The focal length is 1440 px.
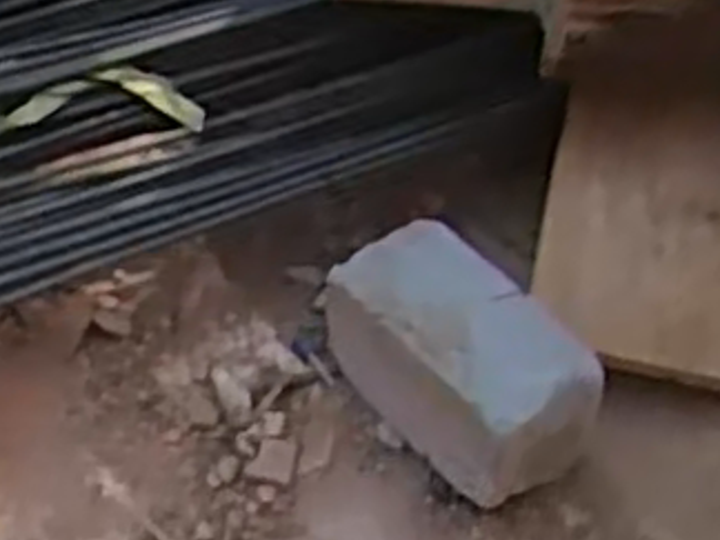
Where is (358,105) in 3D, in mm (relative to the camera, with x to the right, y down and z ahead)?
(-2, -135, 1201)

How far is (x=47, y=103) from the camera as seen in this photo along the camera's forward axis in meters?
1.187

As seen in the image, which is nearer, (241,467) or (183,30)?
(241,467)

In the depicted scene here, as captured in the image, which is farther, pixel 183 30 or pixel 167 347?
pixel 183 30

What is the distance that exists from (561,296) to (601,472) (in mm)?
139

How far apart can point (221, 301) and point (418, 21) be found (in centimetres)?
28.5

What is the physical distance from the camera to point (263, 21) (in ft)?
4.036

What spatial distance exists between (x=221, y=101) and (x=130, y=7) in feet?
0.490

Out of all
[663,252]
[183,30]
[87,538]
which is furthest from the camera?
[183,30]

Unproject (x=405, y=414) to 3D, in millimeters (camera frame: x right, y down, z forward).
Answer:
(32, 103, 1032)

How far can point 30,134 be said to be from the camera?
1186 mm

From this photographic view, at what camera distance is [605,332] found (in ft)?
3.574

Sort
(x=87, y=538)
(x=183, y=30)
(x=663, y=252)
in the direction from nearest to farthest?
1. (x=87, y=538)
2. (x=663, y=252)
3. (x=183, y=30)

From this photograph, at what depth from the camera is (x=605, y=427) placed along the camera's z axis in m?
1.076

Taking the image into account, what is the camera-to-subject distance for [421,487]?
1040mm

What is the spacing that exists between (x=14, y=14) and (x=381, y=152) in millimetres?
360

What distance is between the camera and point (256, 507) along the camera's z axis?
1.020 m

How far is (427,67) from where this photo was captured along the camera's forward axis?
1.221m

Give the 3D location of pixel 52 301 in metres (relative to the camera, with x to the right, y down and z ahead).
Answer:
(-0.247, 0.024, 1.139)

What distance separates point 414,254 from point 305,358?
12.9 cm

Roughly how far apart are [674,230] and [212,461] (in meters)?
0.391

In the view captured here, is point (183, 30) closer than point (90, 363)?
No

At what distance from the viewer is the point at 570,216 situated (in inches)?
44.73
